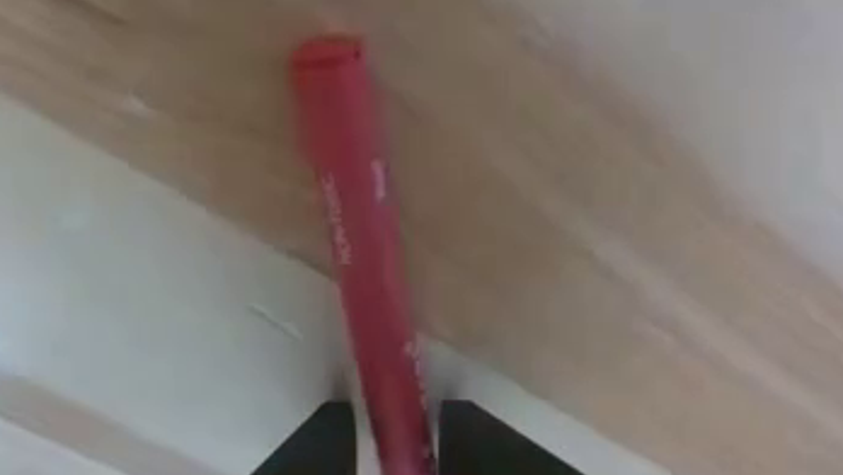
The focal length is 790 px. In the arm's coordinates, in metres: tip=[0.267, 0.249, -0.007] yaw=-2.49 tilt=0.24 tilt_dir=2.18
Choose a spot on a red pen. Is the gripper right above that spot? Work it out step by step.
Red pen: at (330, 76)
Going straight down, the gripper lands at: (399, 432)
Error right in the image ≈ -0.010 m
Error up in the image ≈ 0.049 m
Image right, in the arm's axes = (cos(yaw), sin(yaw)) = (cos(-2.49), sin(-2.49)) = (-0.795, -0.606)
Image up, in the arm's axes = (-sin(yaw), cos(yaw)) = (0.606, -0.795)
Move = error right · image right + error up · image up = -0.010 · (-0.795, -0.606) + 0.049 · (0.606, -0.795) = (0.038, -0.033) m
Target = tip + move = (0.267, 0.249) + (0.038, -0.033) = (0.305, 0.216) m
Distance to move = √(0.038² + (-0.033)²) = 0.050 m
Lined up (within 0.02 m)? 0.050 ≥ 0.02, so no
